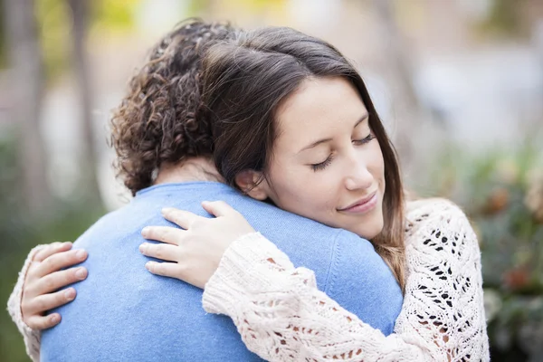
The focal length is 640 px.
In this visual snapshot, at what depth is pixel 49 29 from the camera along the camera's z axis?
10898 millimetres

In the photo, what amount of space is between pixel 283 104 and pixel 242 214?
323 mm

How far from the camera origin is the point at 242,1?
15.3m

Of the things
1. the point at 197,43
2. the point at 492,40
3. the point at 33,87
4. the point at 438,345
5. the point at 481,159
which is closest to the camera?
the point at 438,345

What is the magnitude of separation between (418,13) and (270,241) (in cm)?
1982

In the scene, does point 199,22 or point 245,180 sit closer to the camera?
point 245,180

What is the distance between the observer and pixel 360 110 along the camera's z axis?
1.82m

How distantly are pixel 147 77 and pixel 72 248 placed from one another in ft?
1.97

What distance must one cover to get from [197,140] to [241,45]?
30cm

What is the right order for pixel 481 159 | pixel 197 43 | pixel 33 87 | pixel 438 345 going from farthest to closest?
pixel 33 87 > pixel 481 159 > pixel 197 43 > pixel 438 345

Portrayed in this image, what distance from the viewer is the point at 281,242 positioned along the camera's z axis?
158cm

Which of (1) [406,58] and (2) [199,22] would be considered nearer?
(2) [199,22]

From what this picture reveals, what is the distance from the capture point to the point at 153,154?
1985 mm

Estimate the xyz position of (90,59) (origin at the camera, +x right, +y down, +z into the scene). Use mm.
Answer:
(-2407, -1615, 8492)

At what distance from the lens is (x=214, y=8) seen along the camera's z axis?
50.7ft

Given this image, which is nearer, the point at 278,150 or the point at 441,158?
the point at 278,150

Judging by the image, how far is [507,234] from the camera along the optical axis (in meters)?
3.16

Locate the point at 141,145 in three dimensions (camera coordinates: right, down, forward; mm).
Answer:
(-411, -113, 2023)

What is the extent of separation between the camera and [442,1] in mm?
24844

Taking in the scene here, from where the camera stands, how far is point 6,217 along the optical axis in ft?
17.1

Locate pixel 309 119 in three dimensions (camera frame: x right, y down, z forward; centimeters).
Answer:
(10, -17, 173)

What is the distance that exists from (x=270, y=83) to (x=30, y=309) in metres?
0.95

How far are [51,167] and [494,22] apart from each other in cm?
1553
